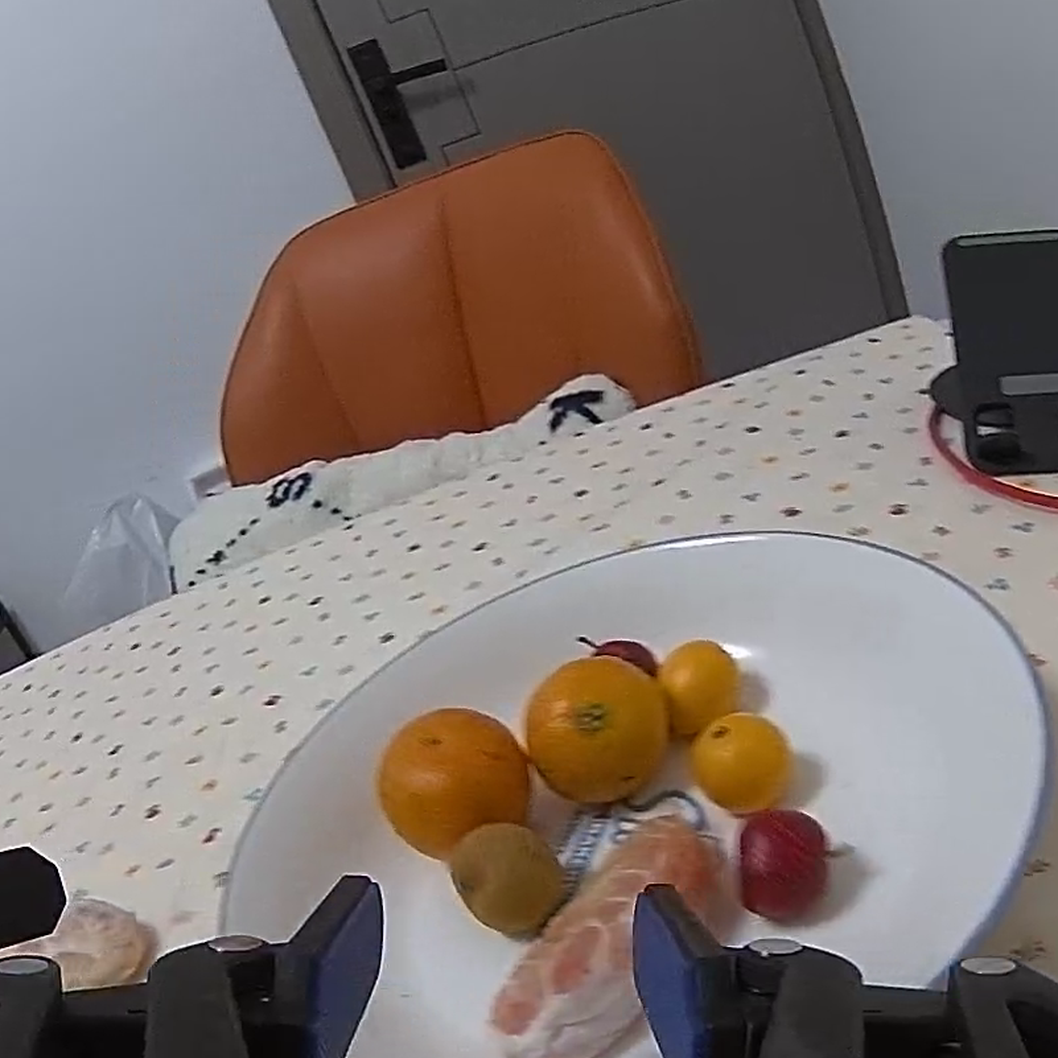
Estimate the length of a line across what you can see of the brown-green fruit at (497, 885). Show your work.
True size ~ 2.4 cm
Endpoints: (471, 912), (542, 841)
Apparent size = sqrt((542 - 471)**2 + (912 - 841)**2) = 100 px
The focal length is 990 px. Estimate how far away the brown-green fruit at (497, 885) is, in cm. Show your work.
Depth = focal length * true size / apparent size = 990 * 2.4 / 100 = 23.8 cm
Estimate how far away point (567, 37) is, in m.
1.439
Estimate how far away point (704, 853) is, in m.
0.222
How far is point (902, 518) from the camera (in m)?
0.347
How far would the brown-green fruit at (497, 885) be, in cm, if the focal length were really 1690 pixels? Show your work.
Depth = focal length * true size / apparent size = 1690 * 2.4 / 100 = 40.6 cm
